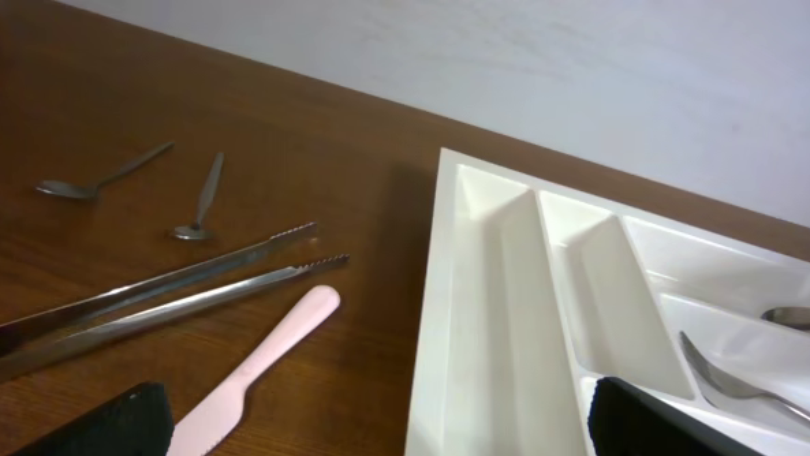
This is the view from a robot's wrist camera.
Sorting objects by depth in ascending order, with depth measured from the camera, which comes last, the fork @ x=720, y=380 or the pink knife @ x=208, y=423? The fork.
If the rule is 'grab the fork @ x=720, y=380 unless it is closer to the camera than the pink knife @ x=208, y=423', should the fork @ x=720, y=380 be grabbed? Yes.
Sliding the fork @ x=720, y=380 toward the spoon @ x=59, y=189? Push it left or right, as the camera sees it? Left.
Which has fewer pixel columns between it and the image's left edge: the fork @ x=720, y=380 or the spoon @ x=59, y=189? The spoon.
